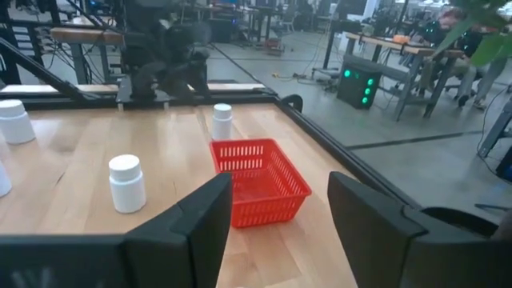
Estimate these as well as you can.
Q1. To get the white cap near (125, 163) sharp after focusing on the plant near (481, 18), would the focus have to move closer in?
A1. No

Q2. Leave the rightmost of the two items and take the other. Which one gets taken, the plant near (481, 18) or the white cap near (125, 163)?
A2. The white cap

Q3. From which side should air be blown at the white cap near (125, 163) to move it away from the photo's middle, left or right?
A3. Right

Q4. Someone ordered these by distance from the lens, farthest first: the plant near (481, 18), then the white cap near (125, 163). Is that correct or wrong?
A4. Wrong

